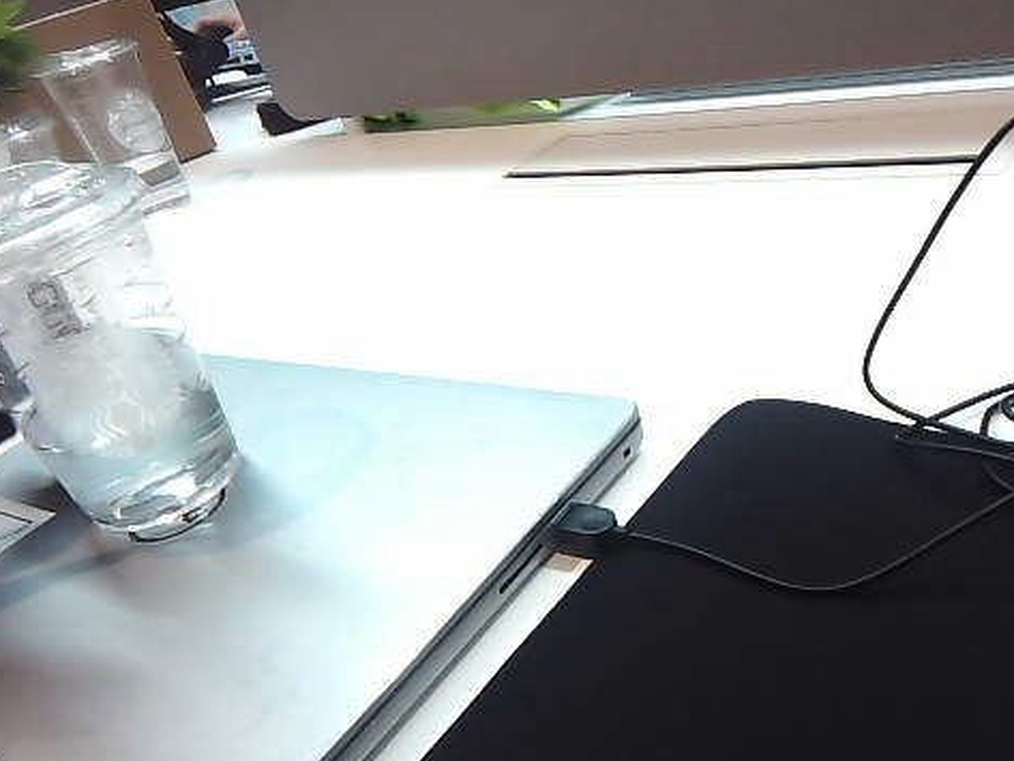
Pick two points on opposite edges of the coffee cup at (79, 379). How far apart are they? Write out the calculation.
True size ≈ 14.8 cm
Edge pixels: (6, 170), (136, 538)
Apparent size = √((136 − 6)² + (538 − 170)²) = 390 px
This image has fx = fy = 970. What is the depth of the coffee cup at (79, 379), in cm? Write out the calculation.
Distance = focal length × true size ÷ apparent size = 970 × 14.8 ÷ 390 = 36.8 cm
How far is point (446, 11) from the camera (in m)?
0.858
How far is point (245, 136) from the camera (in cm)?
115.0
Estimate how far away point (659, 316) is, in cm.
49.9
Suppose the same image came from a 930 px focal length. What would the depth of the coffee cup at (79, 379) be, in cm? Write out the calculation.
Distance = focal length × true size ÷ apparent size = 930 × 14.8 ÷ 390 = 35.3 cm
